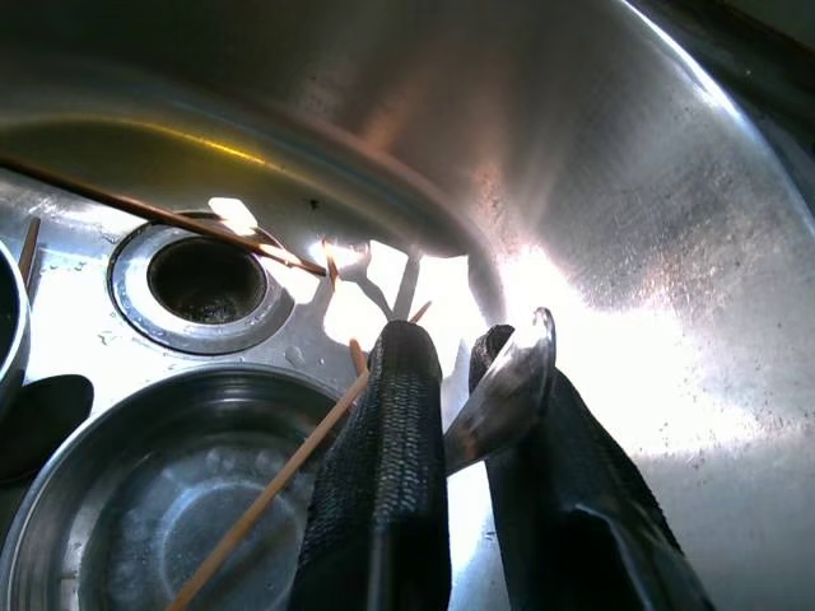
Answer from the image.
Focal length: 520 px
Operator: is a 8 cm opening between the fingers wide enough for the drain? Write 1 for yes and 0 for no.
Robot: 0
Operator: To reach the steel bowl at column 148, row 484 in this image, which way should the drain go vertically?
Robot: Down.
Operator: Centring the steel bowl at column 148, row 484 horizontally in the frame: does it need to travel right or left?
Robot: Right.
